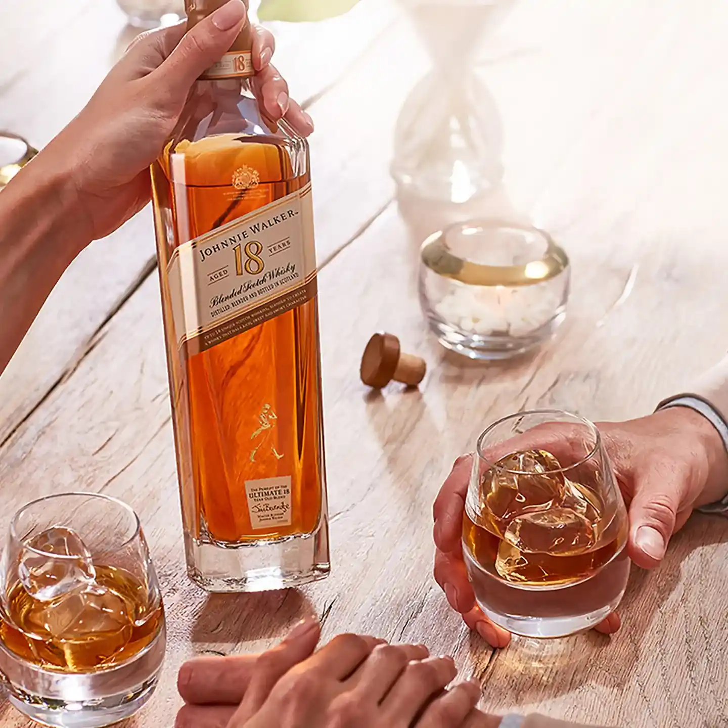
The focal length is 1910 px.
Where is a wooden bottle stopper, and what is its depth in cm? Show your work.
Position in the image: (390, 363)
Opposite edges: (364, 355), (423, 375)
Span in pixels = sqrt((423 - 364)^2 + (375 - 355)^2) = 62 px
Physical span ≈ 4.0 cm
Depth = focal length * physical span / span in pixels = 1910 * 4.0 / 62 = 123.2 cm
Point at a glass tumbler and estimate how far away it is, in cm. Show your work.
Position in the image: (545, 526)
Opposite edges: (534, 412), (554, 635)
Span in pixels = sqrt((554 - 534)^2 + (635 - 412)^2) = 224 px
Physical span ≈ 11.4 cm
Depth = focal length * physical span / span in pixels = 1910 * 11.4 / 224 = 97.2 cm
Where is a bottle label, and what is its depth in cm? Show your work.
Position in the image: (243, 273)
Opposite edges: (175, 330), (313, 216)
Span in pixels = sqrt((313 - 175)^2 + (330 - 216)^2) = 179 px
Physical span ≈ 9.1 cm
Depth = focal length * physical span / span in pixels = 1910 * 9.1 / 179 = 97.1 cm
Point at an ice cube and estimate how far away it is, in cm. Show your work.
Position in the image: (87, 625)
Opposite edges: (33, 625), (132, 625)
Span in pixels = 132 - 33 = 99 px
Physical span ≈ 4.9 cm
Depth = focal length * physical span / span in pixels = 1910 * 4.9 / 99 = 94.5 cm
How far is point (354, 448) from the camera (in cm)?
117.3
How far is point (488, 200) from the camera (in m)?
1.480
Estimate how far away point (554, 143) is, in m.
1.612
